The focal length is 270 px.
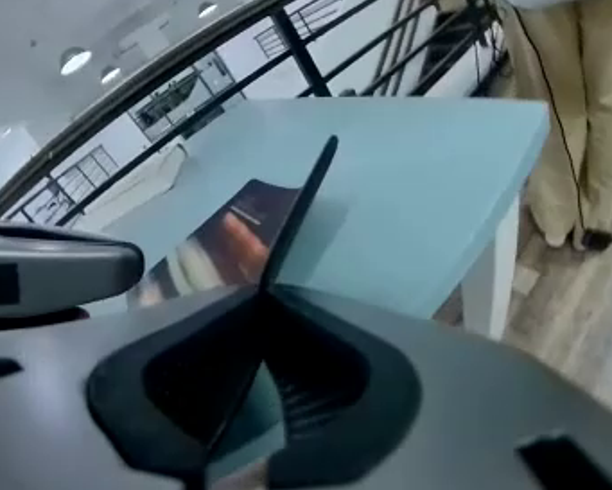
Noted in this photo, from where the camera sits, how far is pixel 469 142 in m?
0.19

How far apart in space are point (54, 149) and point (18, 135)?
529.3 cm

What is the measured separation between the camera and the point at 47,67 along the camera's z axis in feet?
10.04

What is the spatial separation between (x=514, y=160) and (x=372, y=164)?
0.367 ft

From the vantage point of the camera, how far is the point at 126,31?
3868 mm

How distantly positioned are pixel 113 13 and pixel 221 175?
620.6 cm

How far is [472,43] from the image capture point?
1.43 m

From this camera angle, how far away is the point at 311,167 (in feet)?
0.90

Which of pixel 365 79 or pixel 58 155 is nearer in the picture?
pixel 58 155

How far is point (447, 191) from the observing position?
0.17 meters

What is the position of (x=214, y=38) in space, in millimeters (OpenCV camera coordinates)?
(-295, -669, 679)

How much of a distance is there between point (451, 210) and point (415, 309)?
0.07m

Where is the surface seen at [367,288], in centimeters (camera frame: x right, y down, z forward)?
(3.4, 2.5, 16.1)

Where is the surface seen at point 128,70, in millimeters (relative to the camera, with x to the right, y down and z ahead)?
(-4154, -3830, 4519)

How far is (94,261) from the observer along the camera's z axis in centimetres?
10.3

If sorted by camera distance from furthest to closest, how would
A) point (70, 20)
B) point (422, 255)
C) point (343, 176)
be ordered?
point (70, 20), point (343, 176), point (422, 255)

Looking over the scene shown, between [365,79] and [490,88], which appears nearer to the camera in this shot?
[490,88]

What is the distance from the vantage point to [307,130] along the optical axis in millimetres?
346

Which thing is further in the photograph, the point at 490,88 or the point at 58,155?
the point at 490,88

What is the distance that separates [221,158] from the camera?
0.43 metres

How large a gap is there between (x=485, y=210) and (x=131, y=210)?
0.54 metres

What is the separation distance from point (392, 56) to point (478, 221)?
3.37 m

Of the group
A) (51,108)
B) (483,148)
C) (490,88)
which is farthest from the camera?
(51,108)
